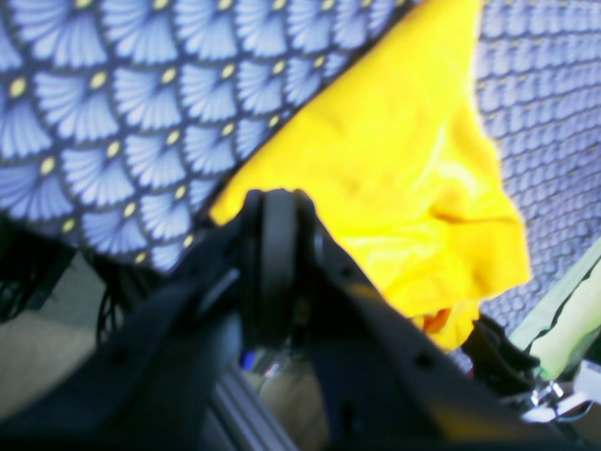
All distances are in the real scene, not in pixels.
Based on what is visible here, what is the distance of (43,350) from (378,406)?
114.5 centimetres

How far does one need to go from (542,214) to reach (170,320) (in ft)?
1.854

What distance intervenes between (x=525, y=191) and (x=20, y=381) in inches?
46.39

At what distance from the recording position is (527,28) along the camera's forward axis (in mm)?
311

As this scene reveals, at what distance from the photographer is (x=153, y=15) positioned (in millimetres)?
148

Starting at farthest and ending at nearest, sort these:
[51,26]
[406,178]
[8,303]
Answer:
1. [8,303]
2. [406,178]
3. [51,26]

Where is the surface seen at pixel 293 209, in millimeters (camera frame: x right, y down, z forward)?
(-2, -4, 105)

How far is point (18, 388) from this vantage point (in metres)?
0.935

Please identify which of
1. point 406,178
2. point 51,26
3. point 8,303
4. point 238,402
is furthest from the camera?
point 8,303

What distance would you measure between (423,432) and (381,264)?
0.692 ft

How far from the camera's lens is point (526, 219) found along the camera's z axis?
50.5 centimetres

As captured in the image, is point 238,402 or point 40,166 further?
point 238,402

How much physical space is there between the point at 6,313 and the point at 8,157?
89.4 cm

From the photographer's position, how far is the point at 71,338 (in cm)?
97.8

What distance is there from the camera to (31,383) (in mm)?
952

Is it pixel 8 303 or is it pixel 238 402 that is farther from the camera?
pixel 8 303

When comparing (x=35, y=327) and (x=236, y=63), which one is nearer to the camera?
(x=236, y=63)

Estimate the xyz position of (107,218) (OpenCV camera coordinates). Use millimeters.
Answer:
(-87, -3, 167)

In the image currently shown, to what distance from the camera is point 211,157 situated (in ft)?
0.622

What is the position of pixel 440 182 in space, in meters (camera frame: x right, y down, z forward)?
(0.088, -0.027, 0.256)

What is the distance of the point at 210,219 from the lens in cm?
20.4

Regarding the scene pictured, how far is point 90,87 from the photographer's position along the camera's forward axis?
5.63 inches

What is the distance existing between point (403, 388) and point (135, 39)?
0.153m
